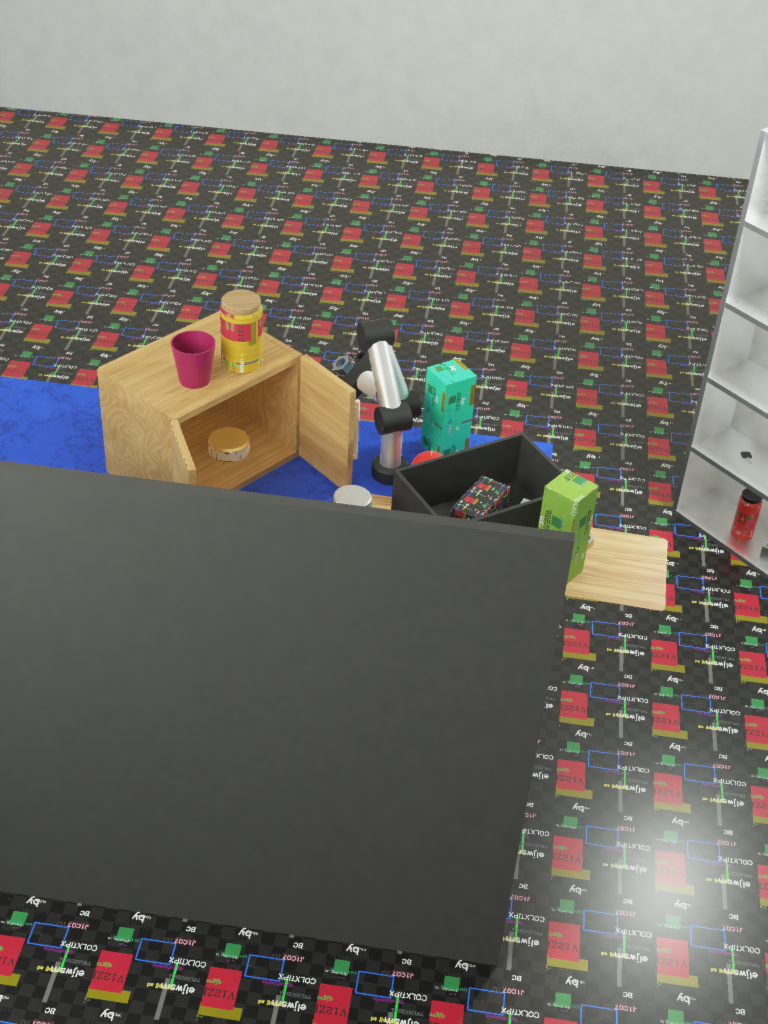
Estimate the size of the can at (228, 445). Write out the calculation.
Physical size ≈ 8.4 cm
Edges: (208, 445), (249, 445)
Apparent size = 249 - 208 = 41 px
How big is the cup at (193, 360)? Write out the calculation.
Physical size ≈ 11.3 cm
Edges: (193, 330), (193, 388)
Apparent size = 388 - 330 = 58 px
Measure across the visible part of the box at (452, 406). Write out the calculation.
Physical size ≈ 10.2 cm
Edges: (424, 404), (472, 408)
Apparent size = √((472 - 424)² + (408 - 404)²) = 48 px
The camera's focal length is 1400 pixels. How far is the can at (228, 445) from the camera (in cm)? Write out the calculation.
Distance = focal length × physical size / apparent size = 1400 × 8.4 / 41 = 286.8 cm
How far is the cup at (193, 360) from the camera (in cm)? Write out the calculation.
Distance = focal length × physical size / apparent size = 1400 × 11.3 / 58 = 272.8 cm
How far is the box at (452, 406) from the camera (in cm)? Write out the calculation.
Distance = focal length × physical size / apparent size = 1400 × 10.2 / 48 = 297.5 cm
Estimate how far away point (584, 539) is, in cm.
262.9
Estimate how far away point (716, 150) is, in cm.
549.0
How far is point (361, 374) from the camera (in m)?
2.957
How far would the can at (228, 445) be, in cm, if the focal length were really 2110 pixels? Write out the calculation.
Distance = focal length × physical size / apparent size = 2110 × 8.4 / 41 = 432.3 cm
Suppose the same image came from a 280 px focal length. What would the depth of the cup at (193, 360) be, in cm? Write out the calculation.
Distance = focal length × physical size / apparent size = 280 × 11.3 / 58 = 54.6 cm
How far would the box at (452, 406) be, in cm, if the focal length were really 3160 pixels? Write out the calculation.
Distance = focal length × physical size / apparent size = 3160 × 10.2 / 48 = 671.5 cm
